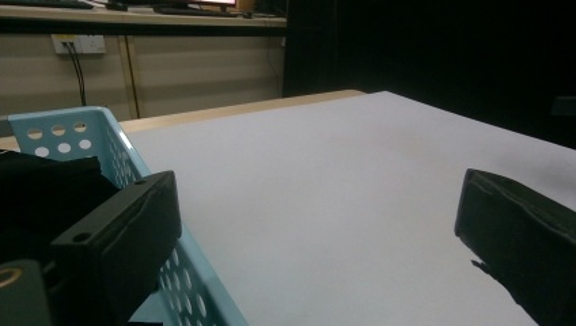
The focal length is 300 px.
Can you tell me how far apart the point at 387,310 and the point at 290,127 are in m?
0.328

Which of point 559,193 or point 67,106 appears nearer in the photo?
point 559,193

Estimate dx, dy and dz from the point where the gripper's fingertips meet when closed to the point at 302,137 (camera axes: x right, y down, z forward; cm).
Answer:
(1.2, -4.6, 33.3)

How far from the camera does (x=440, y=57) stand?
3.133 feet

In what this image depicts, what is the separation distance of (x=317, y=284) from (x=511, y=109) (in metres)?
0.854

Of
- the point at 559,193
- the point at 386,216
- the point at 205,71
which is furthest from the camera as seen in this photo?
the point at 205,71

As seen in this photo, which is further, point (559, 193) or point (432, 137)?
point (432, 137)

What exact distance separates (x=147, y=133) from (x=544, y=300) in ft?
1.418

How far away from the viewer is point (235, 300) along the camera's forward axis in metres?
0.198

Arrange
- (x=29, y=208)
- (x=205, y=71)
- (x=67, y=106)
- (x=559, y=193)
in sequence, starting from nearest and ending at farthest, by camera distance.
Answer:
1. (x=29, y=208)
2. (x=559, y=193)
3. (x=67, y=106)
4. (x=205, y=71)

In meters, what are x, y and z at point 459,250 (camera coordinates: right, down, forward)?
(0.153, 0.078, 0.262)

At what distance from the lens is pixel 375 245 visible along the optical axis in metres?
0.258

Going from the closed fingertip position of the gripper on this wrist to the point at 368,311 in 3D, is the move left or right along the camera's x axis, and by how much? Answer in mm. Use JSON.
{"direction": "right", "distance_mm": 45}

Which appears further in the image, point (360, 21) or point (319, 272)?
point (360, 21)

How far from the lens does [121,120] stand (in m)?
1.382

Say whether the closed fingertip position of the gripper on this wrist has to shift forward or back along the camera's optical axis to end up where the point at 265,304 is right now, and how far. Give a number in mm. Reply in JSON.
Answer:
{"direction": "forward", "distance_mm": 84}

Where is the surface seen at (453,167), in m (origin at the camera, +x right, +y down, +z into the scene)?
(0.228, 0.006, 0.407)

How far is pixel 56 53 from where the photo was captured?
1.106m

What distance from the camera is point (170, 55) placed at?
55.11 inches

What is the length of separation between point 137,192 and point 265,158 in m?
0.303

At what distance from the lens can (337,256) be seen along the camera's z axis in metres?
0.243

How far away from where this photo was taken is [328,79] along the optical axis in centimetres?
156.5

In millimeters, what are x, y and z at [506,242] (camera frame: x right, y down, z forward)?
(54, 20, 73)

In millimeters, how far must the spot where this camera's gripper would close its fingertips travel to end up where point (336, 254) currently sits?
150

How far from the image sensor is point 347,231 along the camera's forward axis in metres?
0.270

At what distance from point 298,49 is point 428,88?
2.336 ft

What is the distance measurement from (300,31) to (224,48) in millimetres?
417
